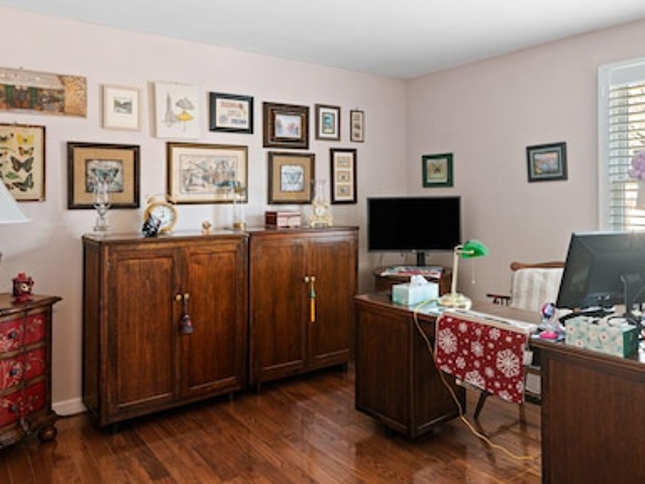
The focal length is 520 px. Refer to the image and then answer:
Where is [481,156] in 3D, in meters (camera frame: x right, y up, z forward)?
(1.39, 0.74, 4.41)

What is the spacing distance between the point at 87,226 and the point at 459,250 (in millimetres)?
2510

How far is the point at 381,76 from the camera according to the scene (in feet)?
16.4

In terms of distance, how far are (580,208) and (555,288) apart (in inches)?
31.8

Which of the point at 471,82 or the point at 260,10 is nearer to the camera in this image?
the point at 260,10

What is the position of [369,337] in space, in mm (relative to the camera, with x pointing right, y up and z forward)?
(292, -570, 3154)

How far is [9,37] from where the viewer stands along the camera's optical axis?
134 inches

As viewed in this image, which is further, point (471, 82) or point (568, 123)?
point (471, 82)

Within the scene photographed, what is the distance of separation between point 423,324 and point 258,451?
3.91 ft

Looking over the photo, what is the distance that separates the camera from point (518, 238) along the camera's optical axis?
413 centimetres

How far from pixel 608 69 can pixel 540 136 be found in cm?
68

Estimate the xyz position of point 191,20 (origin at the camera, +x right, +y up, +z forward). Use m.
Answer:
(-0.86, 1.48, 3.56)

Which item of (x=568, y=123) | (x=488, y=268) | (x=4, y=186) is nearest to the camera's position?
(x=4, y=186)

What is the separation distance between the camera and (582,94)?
142 inches

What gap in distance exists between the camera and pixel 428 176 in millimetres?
4994

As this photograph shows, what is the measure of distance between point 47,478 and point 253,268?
1695 mm

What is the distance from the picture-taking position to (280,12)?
3350mm

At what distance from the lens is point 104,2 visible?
326 centimetres

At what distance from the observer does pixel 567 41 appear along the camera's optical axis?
3.67 m

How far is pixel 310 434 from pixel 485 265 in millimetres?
2152

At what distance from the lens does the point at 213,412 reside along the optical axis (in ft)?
12.1

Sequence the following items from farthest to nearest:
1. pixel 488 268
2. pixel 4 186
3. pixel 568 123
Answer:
pixel 488 268, pixel 568 123, pixel 4 186

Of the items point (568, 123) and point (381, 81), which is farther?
point (381, 81)
